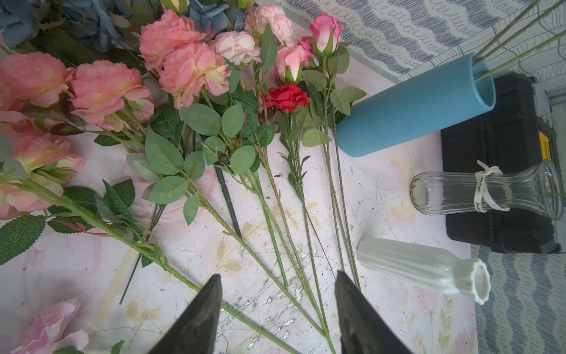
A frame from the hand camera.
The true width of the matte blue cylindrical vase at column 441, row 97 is 8.0 cm.
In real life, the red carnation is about 6.5 cm long.
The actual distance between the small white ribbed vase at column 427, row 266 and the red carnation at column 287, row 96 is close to 31.1 cm.
